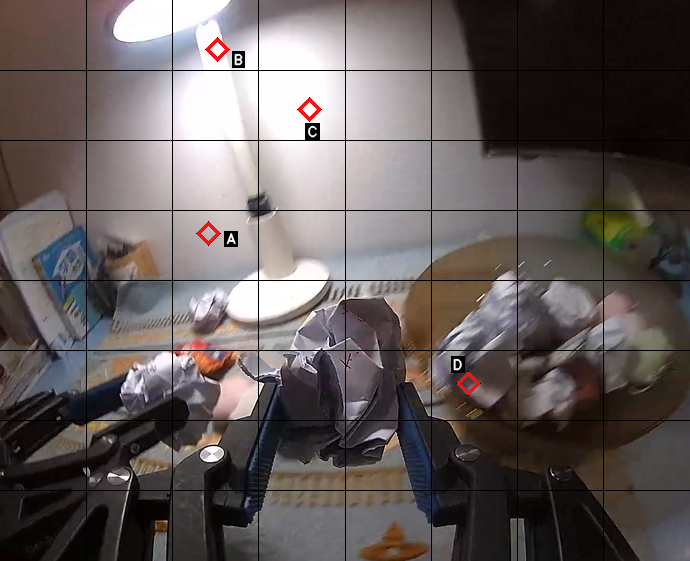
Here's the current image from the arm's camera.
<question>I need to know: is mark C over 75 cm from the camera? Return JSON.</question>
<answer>{"value": false}</answer>
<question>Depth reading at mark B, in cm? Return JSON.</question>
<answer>{"value_cm": 32.1}</answer>
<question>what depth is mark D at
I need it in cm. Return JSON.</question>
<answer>{"value_cm": 18.3}</answer>
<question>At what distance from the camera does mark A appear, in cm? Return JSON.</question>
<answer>{"value_cm": 53.6}</answer>
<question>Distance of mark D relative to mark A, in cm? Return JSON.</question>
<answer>{"value_cm": 49.7}</answer>
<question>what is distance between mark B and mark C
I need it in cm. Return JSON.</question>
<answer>{"value_cm": 16.4}</answer>
